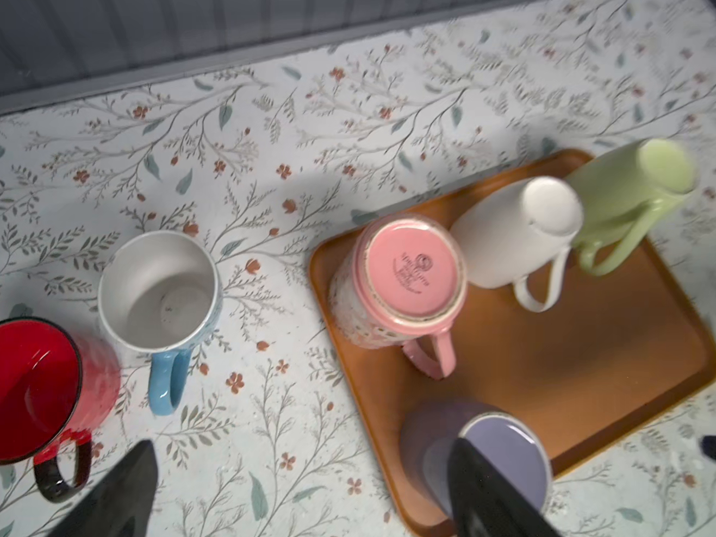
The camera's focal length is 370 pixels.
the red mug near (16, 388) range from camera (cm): 26.4
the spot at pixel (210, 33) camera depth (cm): 41.1
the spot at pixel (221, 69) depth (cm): 40.5
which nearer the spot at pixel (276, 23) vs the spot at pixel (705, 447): spot at pixel (705, 447)
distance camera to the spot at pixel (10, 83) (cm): 35.1
